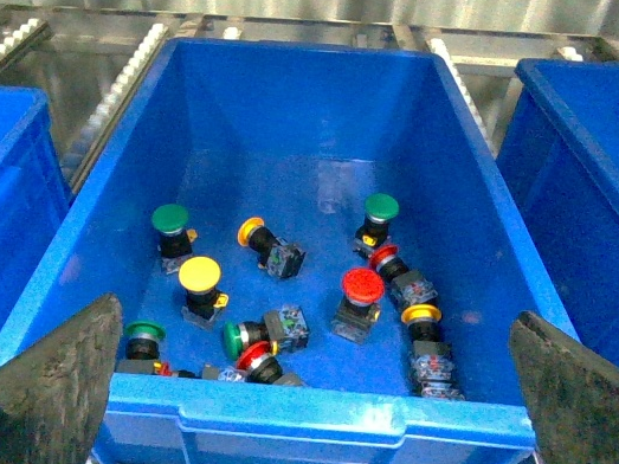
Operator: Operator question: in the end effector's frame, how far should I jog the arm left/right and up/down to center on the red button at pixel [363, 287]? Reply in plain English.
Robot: The sideways and vertical offset from the gripper's axis to the red button at pixel [363, 287] is 8.0 centimeters to the right and 21.2 centimeters down.
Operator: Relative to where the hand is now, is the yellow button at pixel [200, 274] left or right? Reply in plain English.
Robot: For the yellow button at pixel [200, 274], it's left.
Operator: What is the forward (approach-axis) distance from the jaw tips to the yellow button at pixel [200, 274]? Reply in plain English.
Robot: The yellow button at pixel [200, 274] is 28.1 centimeters ahead.
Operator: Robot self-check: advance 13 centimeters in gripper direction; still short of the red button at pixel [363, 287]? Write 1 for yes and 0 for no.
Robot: 1
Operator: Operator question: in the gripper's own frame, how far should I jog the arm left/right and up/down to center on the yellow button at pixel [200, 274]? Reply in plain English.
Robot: In gripper coordinates, pointing the fingers straight at the yellow button at pixel [200, 274] calls for a shift of 7.3 centimeters to the left and 20.6 centimeters down.
